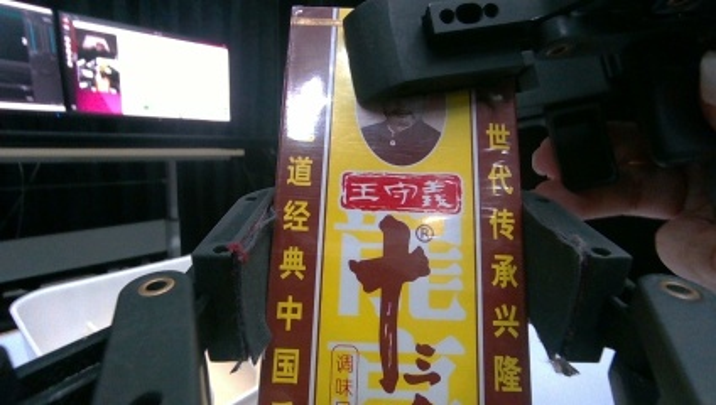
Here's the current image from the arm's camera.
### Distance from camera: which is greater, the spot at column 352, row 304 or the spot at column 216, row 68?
the spot at column 216, row 68

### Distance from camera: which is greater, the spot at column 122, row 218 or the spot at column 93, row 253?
the spot at column 122, row 218

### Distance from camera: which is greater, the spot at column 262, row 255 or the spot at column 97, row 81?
the spot at column 97, row 81

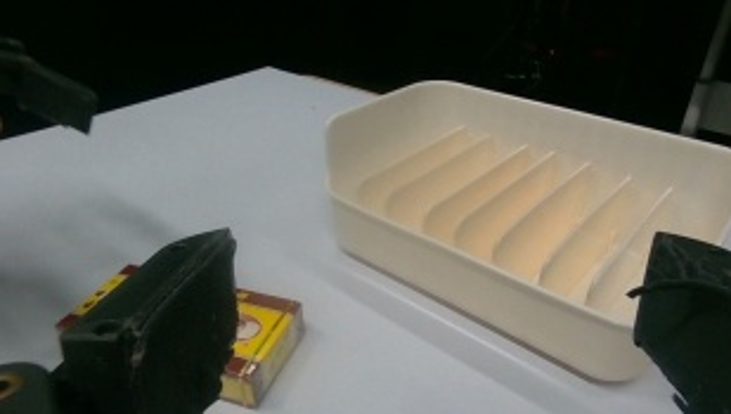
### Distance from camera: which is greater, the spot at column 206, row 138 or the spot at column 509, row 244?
the spot at column 206, row 138

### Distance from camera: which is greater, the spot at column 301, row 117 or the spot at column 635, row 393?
the spot at column 301, row 117

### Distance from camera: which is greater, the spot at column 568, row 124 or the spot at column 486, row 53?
the spot at column 486, row 53

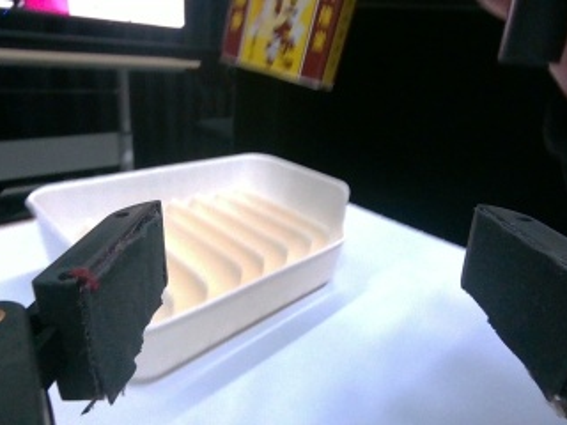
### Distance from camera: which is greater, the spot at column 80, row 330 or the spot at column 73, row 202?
the spot at column 73, row 202

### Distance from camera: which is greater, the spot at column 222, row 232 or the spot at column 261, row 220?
the spot at column 261, row 220

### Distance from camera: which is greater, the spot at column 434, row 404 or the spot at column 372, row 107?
the spot at column 372, row 107

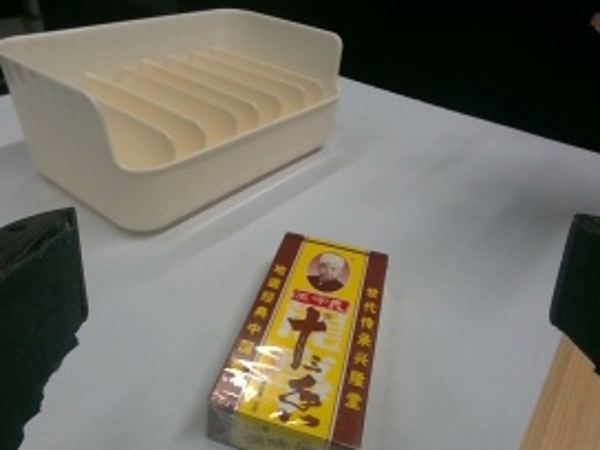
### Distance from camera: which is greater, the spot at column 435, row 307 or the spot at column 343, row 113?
the spot at column 343, row 113

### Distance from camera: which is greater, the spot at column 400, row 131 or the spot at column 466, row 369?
the spot at column 400, row 131

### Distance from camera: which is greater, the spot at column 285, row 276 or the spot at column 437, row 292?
the spot at column 437, row 292

